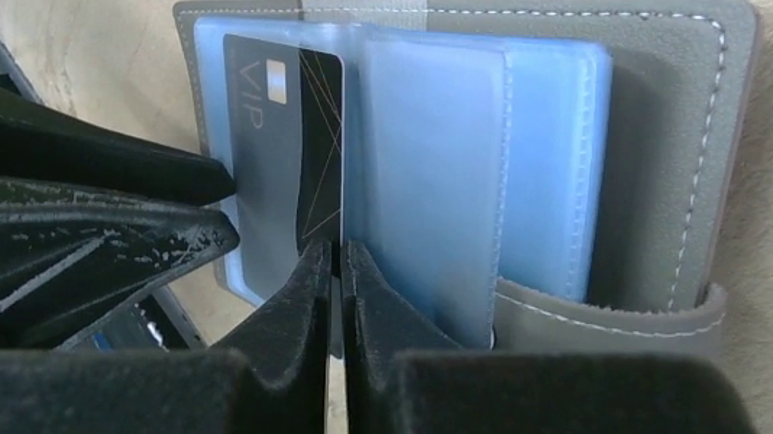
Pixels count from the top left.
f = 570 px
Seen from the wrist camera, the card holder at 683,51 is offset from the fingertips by 55 mm right.
